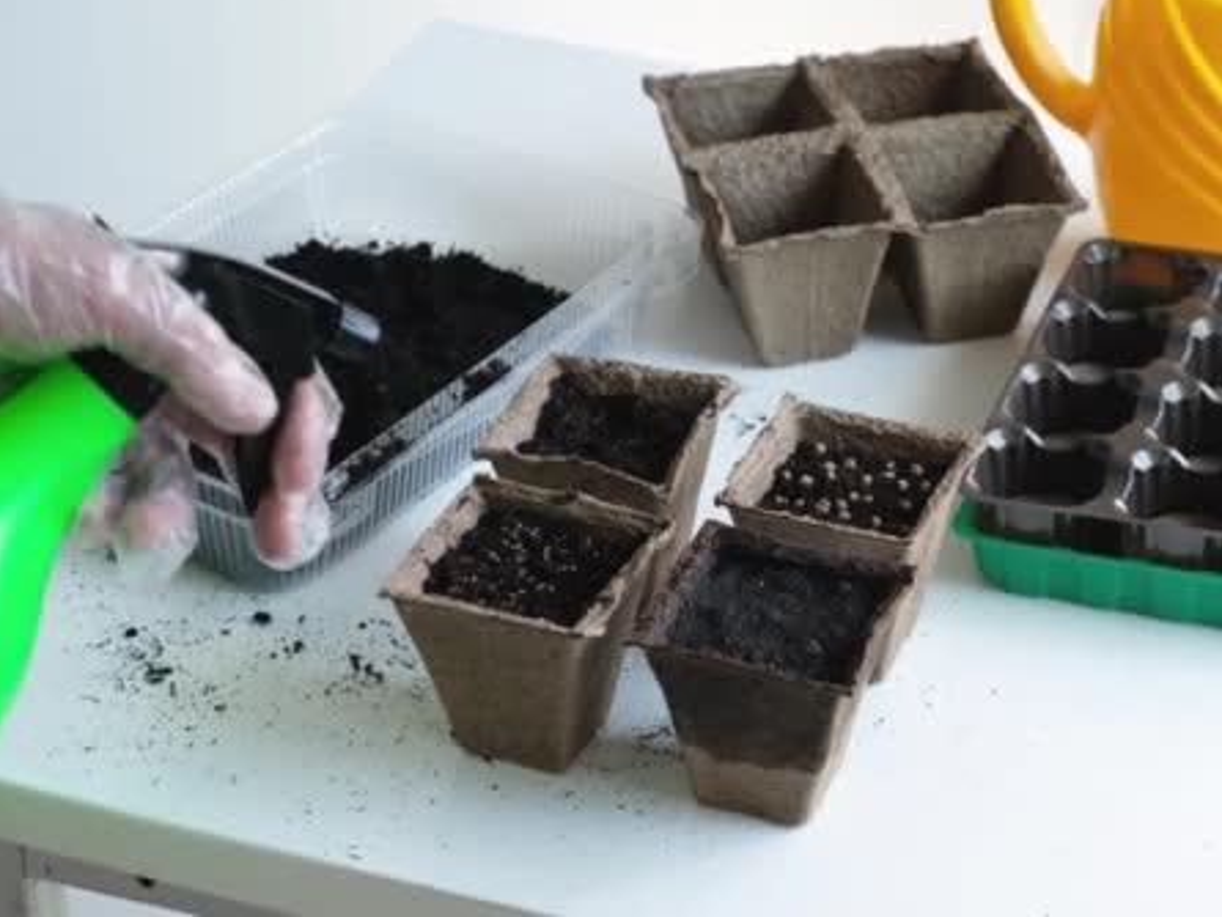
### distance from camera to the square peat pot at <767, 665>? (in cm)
109 cm

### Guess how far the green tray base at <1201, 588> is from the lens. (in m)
1.20 m

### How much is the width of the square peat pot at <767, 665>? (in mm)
79 mm

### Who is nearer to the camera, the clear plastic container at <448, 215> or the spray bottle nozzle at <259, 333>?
the spray bottle nozzle

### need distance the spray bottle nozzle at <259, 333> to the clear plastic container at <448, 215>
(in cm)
38 cm

